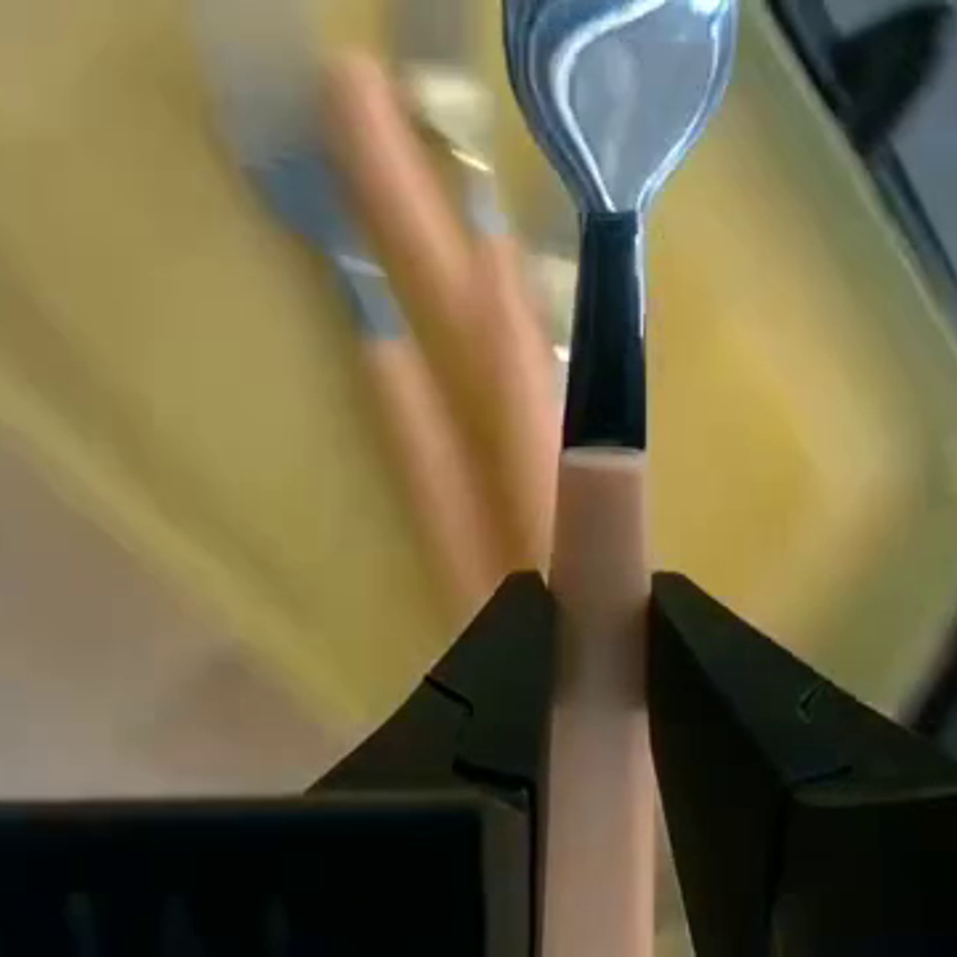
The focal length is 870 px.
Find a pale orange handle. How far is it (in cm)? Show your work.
Pixel: (426, 453)
Opposite edges: (403, 485), (468, 460)
Apparent size = √((468 − 403)² + (485 − 460)²) = 70 px
True size ≈ 1.8 cm
Distance = focal length × true size ÷ apparent size = 870 × 1.8 ÷ 70 = 22.4 cm
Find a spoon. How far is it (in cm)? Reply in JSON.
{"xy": [618, 62], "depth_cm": 8.4}
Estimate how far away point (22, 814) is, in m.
0.04
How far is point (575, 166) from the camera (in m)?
0.09
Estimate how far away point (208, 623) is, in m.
0.21
